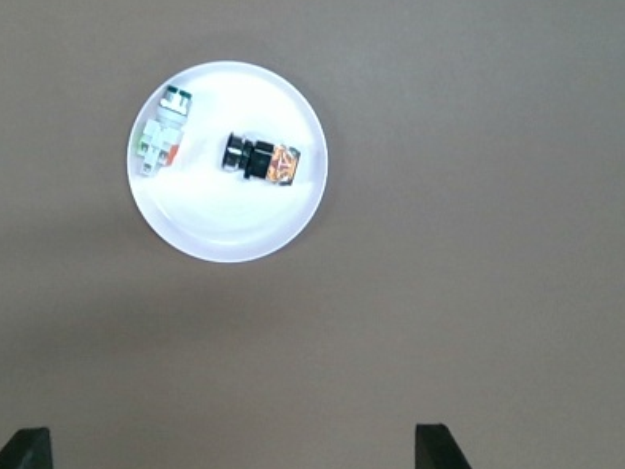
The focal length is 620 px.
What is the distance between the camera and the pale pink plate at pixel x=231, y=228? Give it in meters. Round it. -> Roughly 0.59 m.
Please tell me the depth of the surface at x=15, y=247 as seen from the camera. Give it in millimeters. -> 577 mm from the camera.
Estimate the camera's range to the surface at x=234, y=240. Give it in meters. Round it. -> It's about 0.59 m away.
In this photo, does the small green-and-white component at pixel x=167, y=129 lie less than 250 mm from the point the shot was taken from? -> Nope.
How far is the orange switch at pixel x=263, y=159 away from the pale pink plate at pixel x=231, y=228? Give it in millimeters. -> Roughly 73 mm in a straight line.
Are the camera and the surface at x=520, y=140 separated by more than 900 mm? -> Nope.
